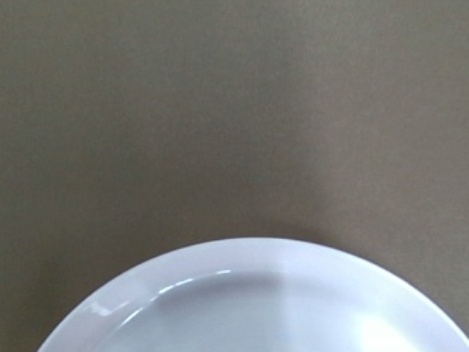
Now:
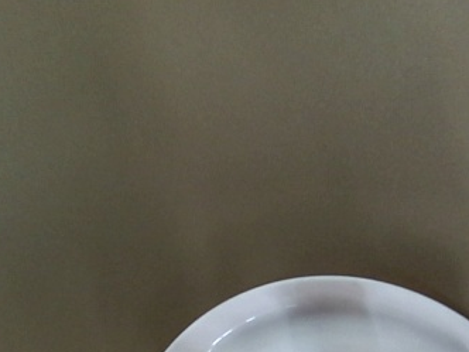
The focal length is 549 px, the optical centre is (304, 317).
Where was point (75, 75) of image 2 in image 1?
out of view
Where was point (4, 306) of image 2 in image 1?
out of view
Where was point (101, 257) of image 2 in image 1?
out of view
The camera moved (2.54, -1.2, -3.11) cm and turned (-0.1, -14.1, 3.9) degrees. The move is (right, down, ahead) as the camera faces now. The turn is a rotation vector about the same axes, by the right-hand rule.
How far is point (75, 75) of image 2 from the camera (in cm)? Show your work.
Same point in image 1: out of view, so can't triangulate
Depth: about 25.9 cm
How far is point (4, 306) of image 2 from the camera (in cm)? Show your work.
Same point in image 1: out of view, so can't triangulate
Depth: about 27.3 cm
